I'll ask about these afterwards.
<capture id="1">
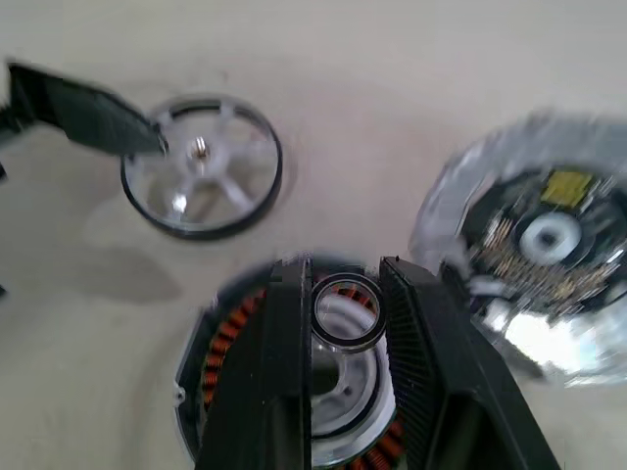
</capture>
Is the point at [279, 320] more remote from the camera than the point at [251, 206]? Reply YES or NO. NO
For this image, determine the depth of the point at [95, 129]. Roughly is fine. 16 cm
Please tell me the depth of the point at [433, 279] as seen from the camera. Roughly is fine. 8 cm
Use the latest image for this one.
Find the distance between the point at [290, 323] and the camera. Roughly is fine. 7 cm
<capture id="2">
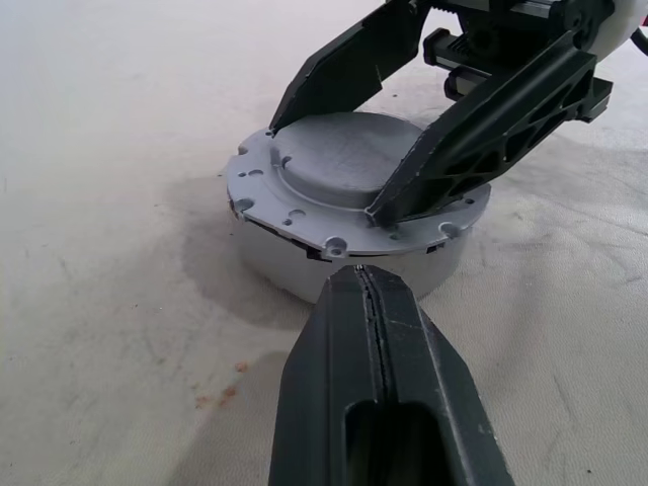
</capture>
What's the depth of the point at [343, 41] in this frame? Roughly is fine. 15 cm
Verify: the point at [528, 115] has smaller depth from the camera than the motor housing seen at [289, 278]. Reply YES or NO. YES
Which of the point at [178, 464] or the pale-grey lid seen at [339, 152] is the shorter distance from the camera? the point at [178, 464]
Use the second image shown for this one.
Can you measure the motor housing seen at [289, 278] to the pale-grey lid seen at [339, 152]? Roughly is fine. 5 cm
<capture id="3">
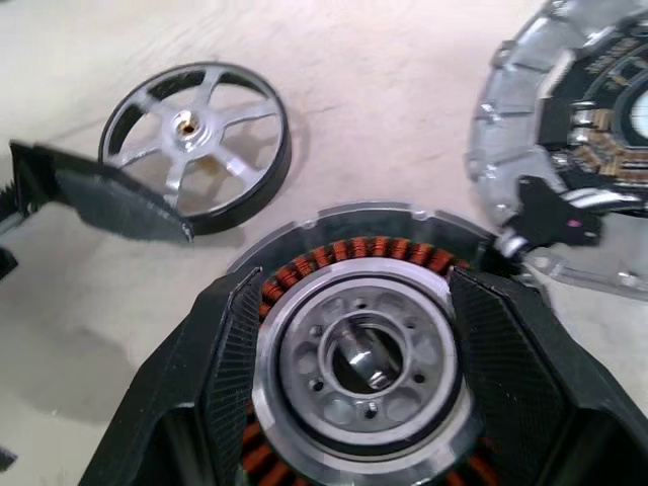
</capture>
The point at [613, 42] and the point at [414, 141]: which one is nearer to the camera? the point at [613, 42]
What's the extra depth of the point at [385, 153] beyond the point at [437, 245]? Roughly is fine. 5 cm
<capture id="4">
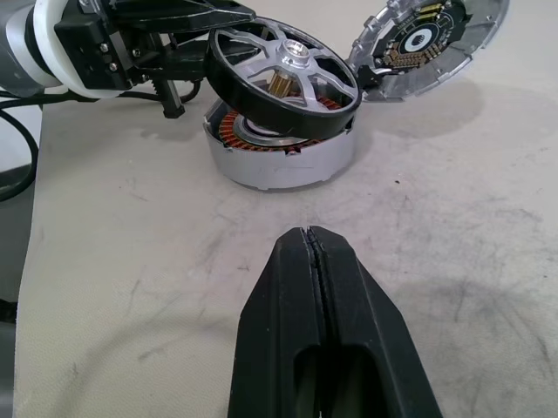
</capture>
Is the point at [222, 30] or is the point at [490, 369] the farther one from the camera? the point at [222, 30]
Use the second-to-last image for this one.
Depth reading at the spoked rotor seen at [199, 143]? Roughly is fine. 16 cm
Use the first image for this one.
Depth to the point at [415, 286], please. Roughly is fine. 8 cm
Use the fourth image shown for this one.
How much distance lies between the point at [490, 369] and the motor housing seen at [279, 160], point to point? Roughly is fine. 12 cm
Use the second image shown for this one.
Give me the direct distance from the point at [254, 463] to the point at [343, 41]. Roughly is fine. 14 cm
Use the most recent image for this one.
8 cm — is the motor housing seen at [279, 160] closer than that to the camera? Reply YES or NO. NO
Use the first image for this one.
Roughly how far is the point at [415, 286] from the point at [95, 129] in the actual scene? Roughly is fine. 15 cm
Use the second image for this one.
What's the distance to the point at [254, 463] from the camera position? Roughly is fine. 10 cm
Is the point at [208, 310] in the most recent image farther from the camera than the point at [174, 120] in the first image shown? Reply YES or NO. NO
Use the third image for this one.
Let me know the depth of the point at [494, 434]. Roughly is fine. 8 cm
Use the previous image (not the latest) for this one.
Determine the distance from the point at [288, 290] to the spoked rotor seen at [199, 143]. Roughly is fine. 8 cm
